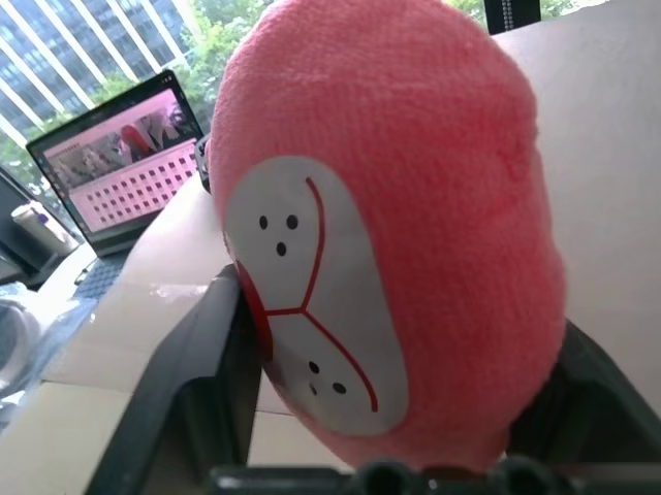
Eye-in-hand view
[request] the depth at the spot at pixel (278, 383)?
[reply] It's about 8.3 centimetres away.
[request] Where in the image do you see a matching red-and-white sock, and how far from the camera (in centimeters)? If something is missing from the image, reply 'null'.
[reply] null
[request] The spot at pixel (319, 345) — depth?
[reply] It's roughly 6.9 centimetres from the lens.
[request] Can you see the pink toy? (Y/N)
[reply] Y
